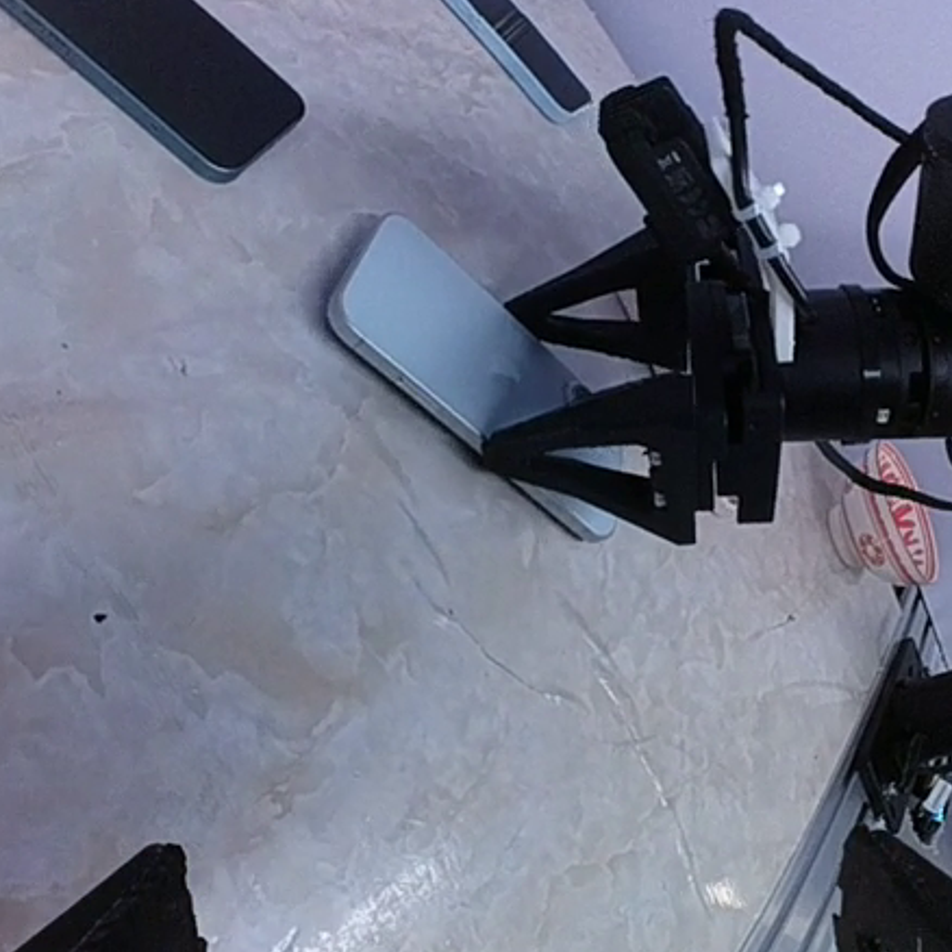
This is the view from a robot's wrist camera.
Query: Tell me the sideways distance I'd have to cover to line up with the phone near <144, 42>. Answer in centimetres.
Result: It's 13.2 cm left.
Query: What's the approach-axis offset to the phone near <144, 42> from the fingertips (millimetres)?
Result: 214 mm more.
